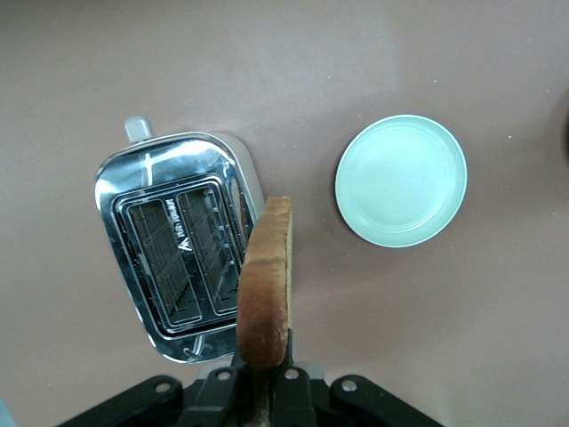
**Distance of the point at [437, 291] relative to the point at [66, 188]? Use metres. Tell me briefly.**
roughly 0.615 m

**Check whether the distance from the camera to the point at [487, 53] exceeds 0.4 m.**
yes

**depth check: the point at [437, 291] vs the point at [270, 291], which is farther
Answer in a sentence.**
The point at [437, 291] is the farther one.

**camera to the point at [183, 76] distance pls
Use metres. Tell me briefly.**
Around 0.484 m.

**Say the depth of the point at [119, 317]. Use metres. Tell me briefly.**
0.567 m from the camera.

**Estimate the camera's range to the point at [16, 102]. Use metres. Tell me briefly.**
Maybe 0.482 m.

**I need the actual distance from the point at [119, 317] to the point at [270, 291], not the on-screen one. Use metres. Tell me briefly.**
About 0.536 m, straight-line.

